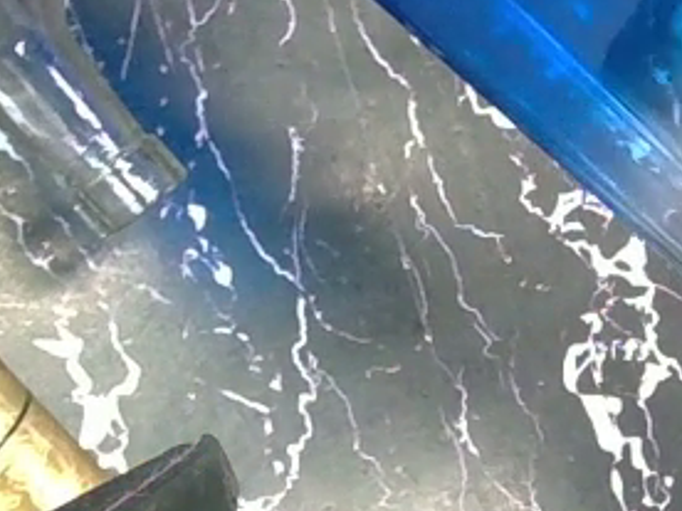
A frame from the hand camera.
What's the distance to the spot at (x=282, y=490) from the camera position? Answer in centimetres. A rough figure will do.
38

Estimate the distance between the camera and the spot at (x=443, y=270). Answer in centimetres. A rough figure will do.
42

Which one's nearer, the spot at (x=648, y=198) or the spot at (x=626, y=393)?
spot at (x=648, y=198)

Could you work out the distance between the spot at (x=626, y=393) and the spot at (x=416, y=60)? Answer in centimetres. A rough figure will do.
16

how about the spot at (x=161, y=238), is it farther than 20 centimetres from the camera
Yep.

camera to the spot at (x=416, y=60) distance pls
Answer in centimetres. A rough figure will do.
43

